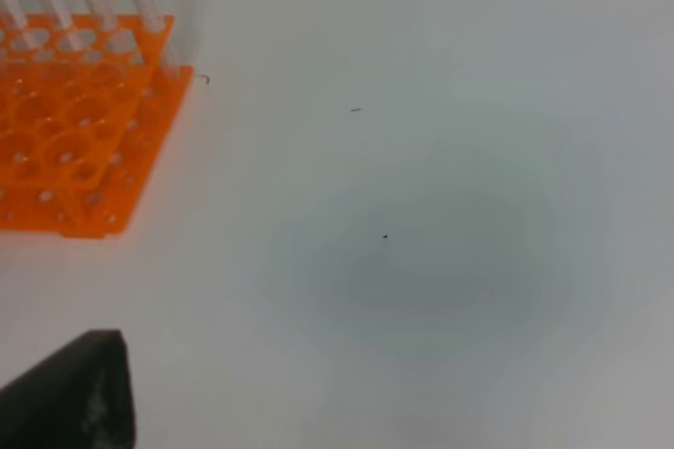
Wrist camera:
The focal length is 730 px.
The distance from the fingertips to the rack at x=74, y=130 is 16.5 in.
